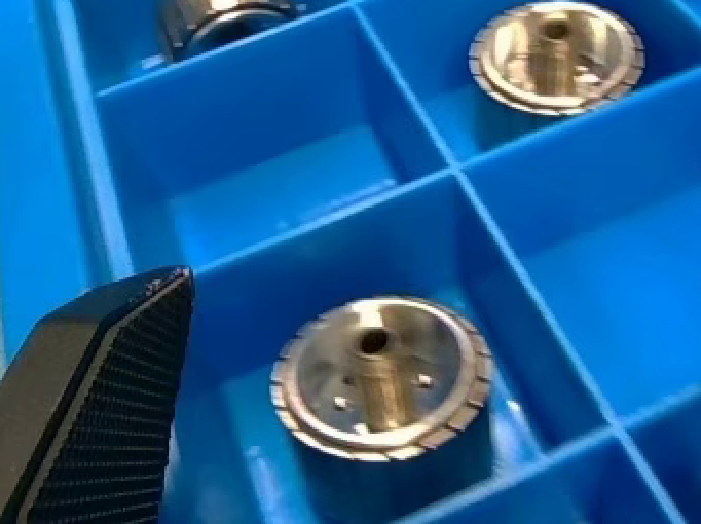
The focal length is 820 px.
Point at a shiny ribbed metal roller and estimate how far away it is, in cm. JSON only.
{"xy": [383, 383], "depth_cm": 12.8}
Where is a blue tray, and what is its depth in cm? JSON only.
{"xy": [311, 163], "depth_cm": 18.3}
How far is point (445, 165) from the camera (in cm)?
14.2
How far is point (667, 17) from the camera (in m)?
0.16
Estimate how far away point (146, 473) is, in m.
0.08
